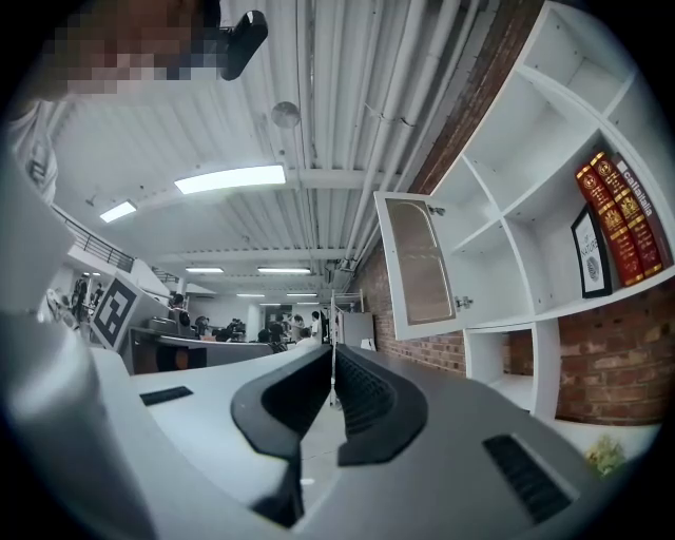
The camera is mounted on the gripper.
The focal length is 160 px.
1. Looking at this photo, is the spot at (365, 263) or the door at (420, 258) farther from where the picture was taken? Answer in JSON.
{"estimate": "spot at (365, 263)"}
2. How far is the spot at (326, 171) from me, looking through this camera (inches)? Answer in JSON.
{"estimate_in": 62.9}
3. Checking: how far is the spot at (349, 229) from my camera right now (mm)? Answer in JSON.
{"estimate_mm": 2735}
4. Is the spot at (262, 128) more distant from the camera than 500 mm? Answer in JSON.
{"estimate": true}
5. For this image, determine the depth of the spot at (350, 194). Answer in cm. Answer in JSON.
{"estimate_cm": 198.5}
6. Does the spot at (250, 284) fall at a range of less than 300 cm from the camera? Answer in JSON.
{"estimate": false}
